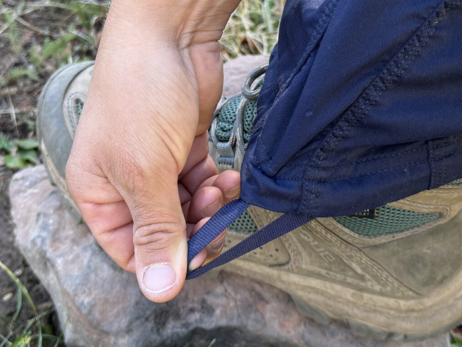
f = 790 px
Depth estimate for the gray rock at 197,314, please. It's 46.3 cm away.
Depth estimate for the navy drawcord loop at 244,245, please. It's 37.3 cm away.
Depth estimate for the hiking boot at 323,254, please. It's 43.1 cm away.
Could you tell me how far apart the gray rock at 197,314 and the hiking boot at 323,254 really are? They're about 8.6 cm apart.
